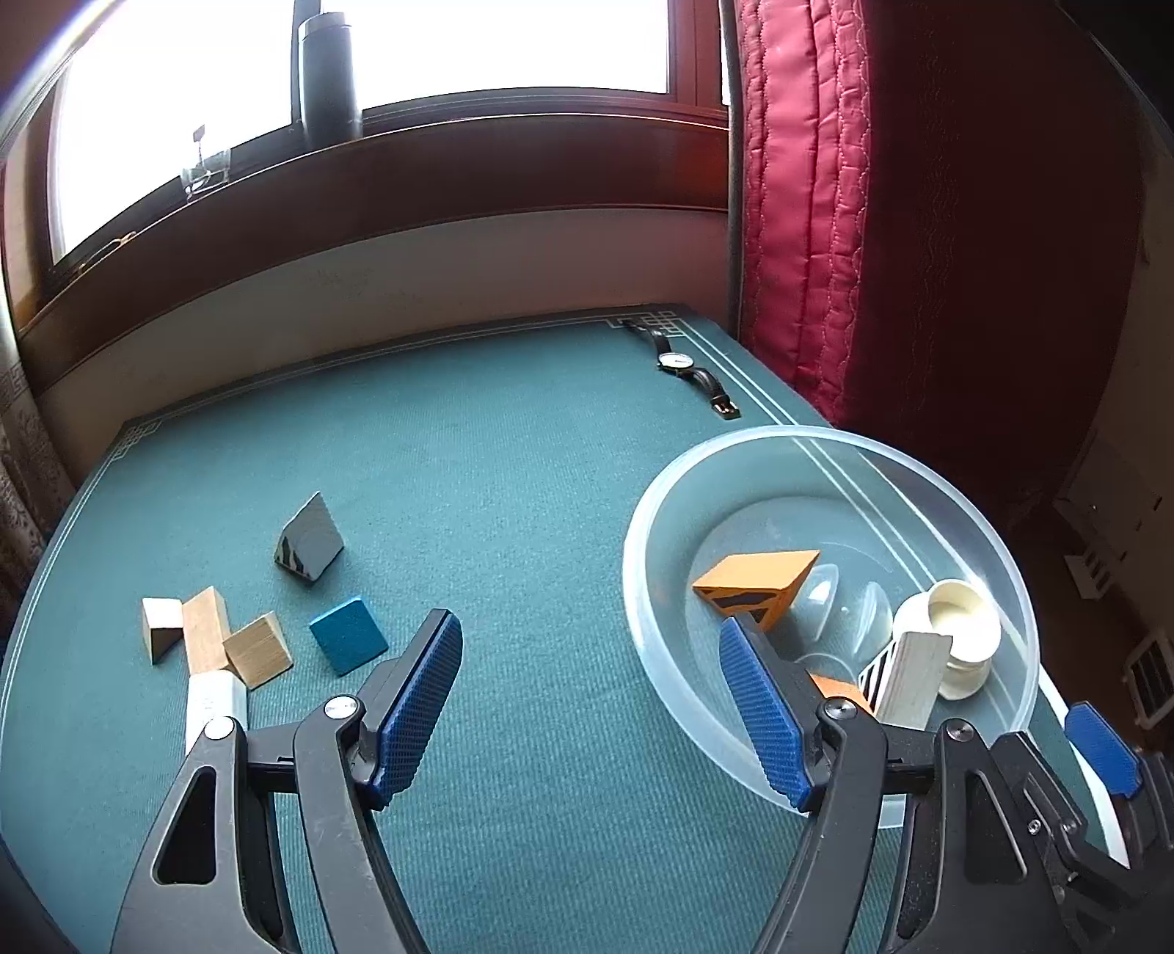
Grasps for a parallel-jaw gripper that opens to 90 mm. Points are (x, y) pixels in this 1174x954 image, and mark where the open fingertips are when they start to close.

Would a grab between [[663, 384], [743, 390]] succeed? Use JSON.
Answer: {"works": true}

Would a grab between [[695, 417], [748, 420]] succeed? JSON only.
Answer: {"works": false, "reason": "misses"}

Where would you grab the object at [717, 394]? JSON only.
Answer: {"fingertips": [[682, 396], [729, 386]]}

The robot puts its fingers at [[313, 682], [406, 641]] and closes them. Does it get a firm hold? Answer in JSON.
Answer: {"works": false, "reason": "slips"}

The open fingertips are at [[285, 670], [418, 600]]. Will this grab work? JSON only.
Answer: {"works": true}

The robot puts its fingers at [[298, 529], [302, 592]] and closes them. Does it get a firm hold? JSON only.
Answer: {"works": true}

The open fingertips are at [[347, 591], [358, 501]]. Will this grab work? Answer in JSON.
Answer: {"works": false, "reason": "slips"}

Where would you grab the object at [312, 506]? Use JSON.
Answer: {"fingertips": [[288, 582], [335, 515]]}

